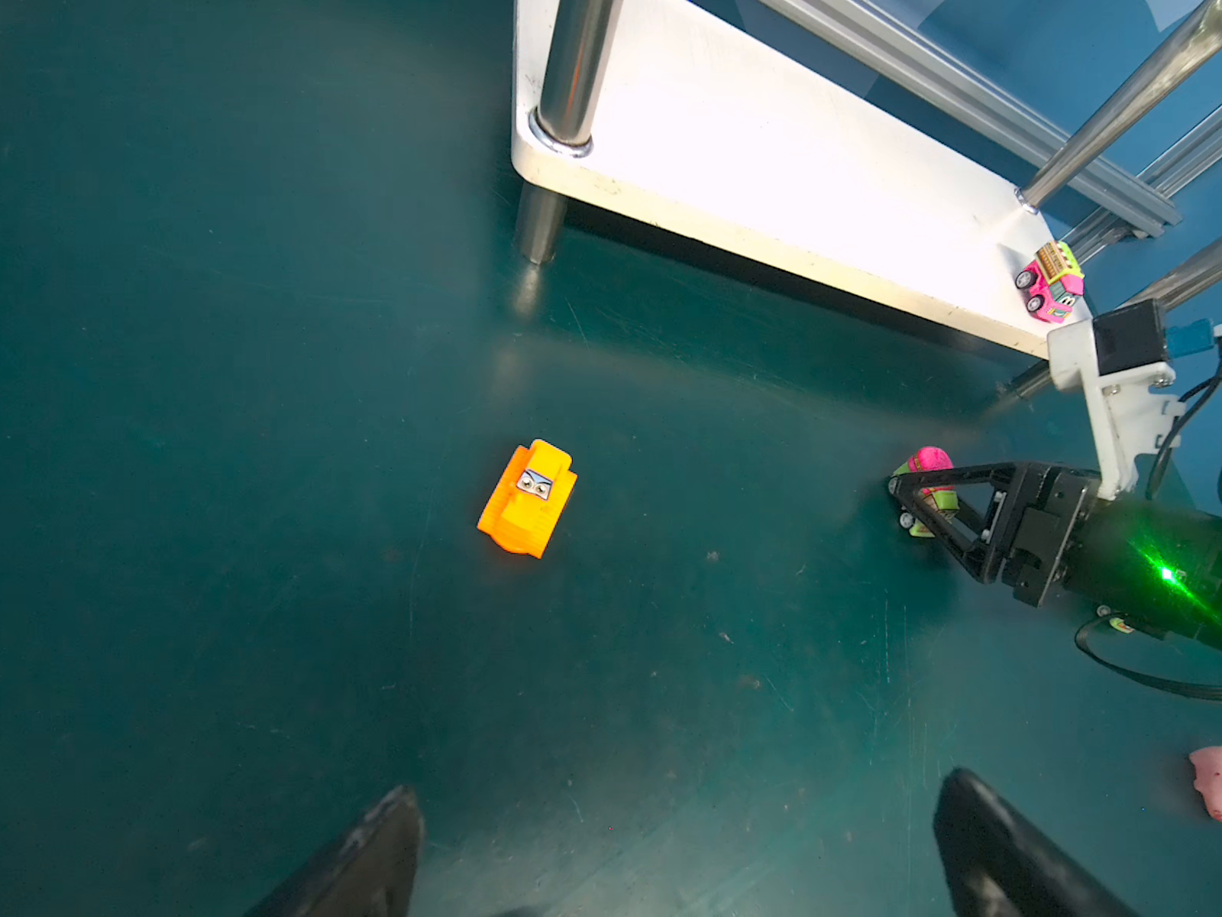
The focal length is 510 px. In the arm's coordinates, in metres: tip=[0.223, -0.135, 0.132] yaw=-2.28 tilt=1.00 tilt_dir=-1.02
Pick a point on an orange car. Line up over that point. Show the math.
Orange car: at (525, 500)
Where the gripper would land: (528, 795)
Gap right in the image ≈ -0.019 m
Gap up in the image ≈ 0.099 m
Image right, in the arm's axes = (cos(yaw), sin(yaw)) = (cos(-2.28), sin(-2.28)) = (-0.651, -0.759)
Image up, in the arm's axes = (-sin(yaw), cos(yaw)) = (0.759, -0.651)
Move = gap right · image right + gap up · image up = -0.019 · (-0.651, -0.759) + 0.099 · (0.759, -0.651) = (0.088, -0.050) m
Target = tip + move = (0.223, -0.135) + (0.088, -0.050) = (0.311, -0.185) m
Distance to move = √(0.088² + (-0.050)²) = 0.101 m
Lined up to begin with (within 0.02 m)? 0.101 ≥ 0.02, so no
